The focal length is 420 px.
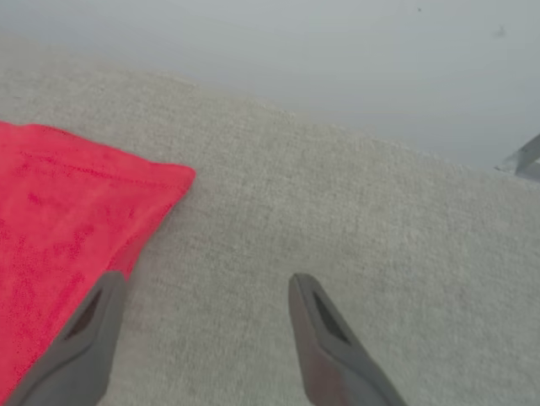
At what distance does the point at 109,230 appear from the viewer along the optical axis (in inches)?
7.69

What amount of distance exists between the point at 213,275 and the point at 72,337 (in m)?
0.12

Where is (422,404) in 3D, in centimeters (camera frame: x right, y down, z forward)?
(6.6, 8.8, 18.4)

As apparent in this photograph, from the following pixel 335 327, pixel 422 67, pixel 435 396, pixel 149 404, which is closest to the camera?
pixel 335 327

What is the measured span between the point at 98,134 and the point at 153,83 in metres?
0.05

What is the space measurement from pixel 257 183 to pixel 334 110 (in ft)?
0.93

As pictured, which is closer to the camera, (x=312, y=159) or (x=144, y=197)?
(x=144, y=197)

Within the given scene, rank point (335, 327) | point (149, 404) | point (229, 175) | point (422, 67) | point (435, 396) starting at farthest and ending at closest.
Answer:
point (422, 67), point (229, 175), point (435, 396), point (149, 404), point (335, 327)

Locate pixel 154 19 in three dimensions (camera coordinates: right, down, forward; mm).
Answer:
(-117, -185, 423)

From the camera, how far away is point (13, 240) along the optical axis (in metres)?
0.19

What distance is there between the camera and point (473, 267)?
22.0cm

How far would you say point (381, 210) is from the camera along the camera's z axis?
0.747 feet

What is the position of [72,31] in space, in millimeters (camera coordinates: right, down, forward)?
(-223, -195, 457)

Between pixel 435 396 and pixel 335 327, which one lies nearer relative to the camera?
pixel 335 327

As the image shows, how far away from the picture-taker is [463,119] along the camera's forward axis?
0.45 m

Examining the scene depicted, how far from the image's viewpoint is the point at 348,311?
0.20 metres

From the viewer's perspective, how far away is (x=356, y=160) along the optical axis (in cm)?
24.4

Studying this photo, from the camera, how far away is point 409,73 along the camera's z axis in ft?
1.37

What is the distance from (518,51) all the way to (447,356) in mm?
283

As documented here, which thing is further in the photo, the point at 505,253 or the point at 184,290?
the point at 505,253

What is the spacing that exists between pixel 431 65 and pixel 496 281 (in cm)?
24.6

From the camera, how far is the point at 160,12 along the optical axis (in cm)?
41.3

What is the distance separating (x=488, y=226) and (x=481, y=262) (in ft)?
0.07
